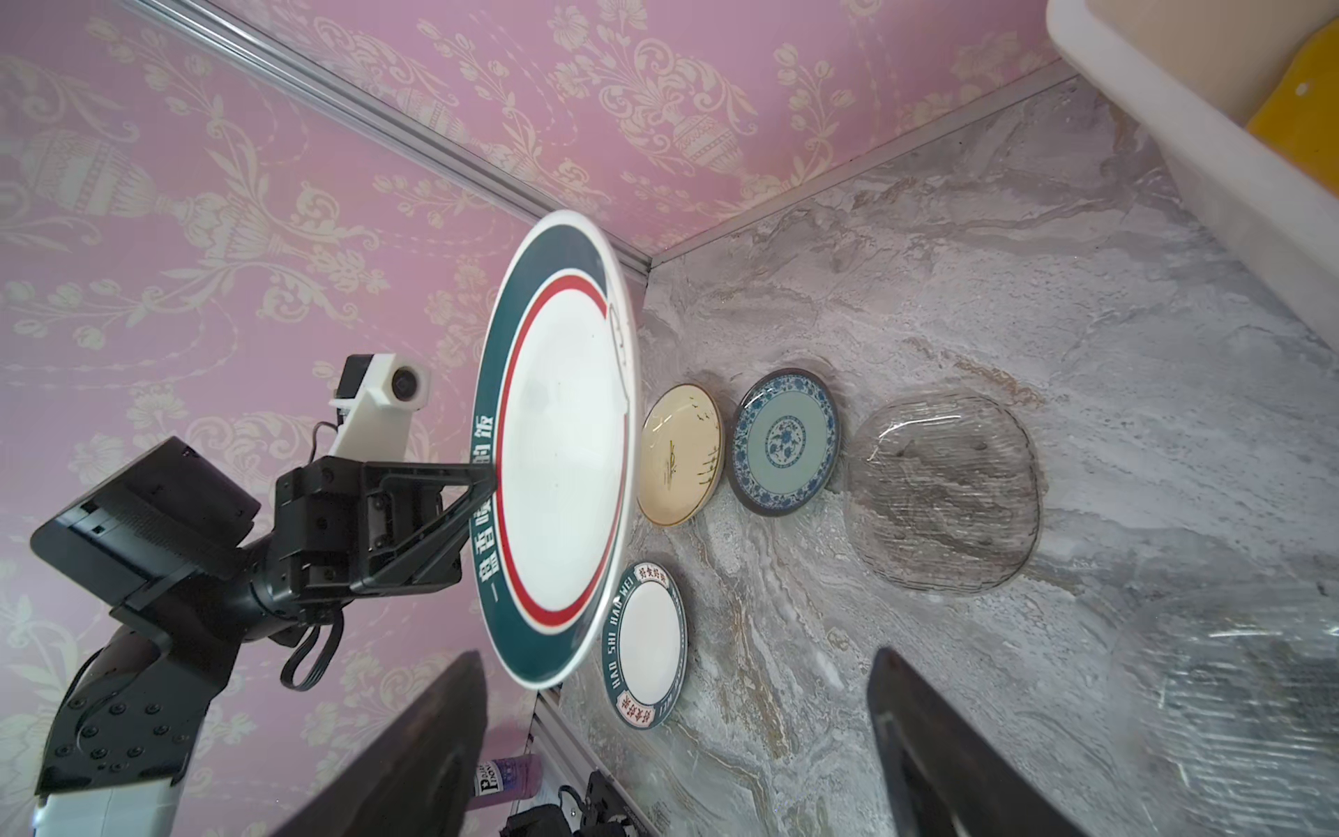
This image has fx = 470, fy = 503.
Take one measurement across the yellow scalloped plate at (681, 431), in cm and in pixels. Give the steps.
Real span ≈ 17.5 cm
Edges: (673, 525), (687, 384)
Apparent span = √((687 - 673)² + (525 - 384)²) = 142 px
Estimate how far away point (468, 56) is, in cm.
54.3
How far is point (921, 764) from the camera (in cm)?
7.5
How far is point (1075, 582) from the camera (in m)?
0.300
